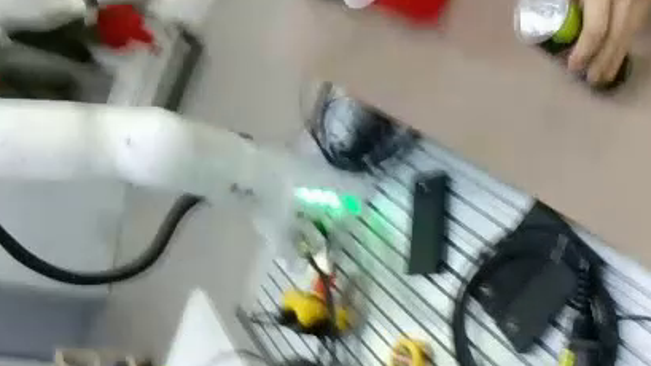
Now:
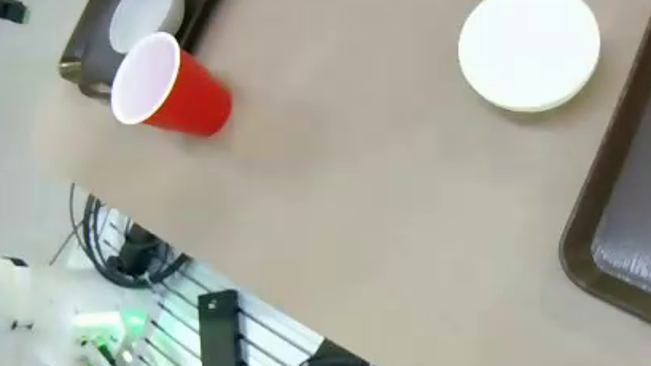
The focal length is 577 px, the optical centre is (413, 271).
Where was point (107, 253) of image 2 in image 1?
[332, 142]
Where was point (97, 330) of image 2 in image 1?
[314, 204]
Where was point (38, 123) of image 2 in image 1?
[276, 25]
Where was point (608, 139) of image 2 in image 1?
out of view
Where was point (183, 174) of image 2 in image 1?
[404, 53]
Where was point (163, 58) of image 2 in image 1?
out of view
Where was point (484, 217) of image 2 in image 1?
out of view
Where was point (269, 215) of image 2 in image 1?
[477, 81]
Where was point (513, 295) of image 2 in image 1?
out of view
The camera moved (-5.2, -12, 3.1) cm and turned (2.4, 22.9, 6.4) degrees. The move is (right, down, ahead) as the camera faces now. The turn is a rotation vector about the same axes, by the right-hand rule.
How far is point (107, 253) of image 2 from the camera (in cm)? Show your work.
In image 1: (332, 142)
Lens distortion: too large to triangulate
Depth by eye ≈ 81.0 cm
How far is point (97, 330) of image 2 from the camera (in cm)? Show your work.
In image 1: (314, 204)
Lens distortion: too large to triangulate
Depth by eye ≈ 76.4 cm
